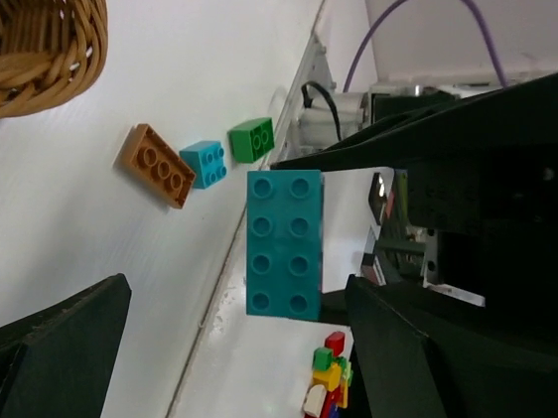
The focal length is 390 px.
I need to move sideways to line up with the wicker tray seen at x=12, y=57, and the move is 91 millimetres left.
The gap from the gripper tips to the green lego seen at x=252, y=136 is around 239 millimetres.
